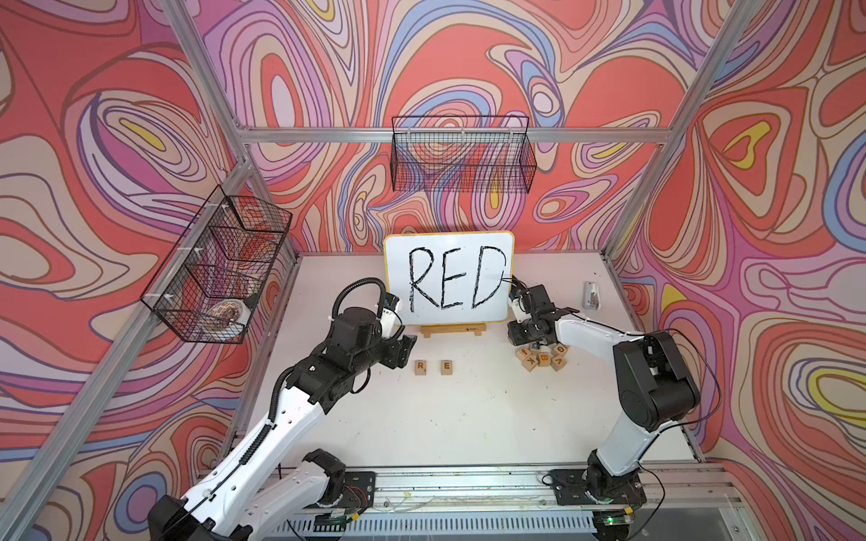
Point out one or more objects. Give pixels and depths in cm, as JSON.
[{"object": "wooden whiteboard stand", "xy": [426, 330], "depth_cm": 96.7}, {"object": "aluminium rail at front", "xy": [664, 488], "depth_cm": 66.6}, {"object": "whiteboard with yellow rim", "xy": [437, 277], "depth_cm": 91.4}, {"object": "tape roll in basket", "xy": [234, 309], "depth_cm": 73.9}, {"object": "grey whiteboard eraser", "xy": [591, 291], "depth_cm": 108.4}]
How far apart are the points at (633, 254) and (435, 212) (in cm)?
68.8
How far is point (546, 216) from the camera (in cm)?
115.7
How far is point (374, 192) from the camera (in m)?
1.073
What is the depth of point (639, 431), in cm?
52.5
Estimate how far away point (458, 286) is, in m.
0.924
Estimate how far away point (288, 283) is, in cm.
118.8
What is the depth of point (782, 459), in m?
0.641
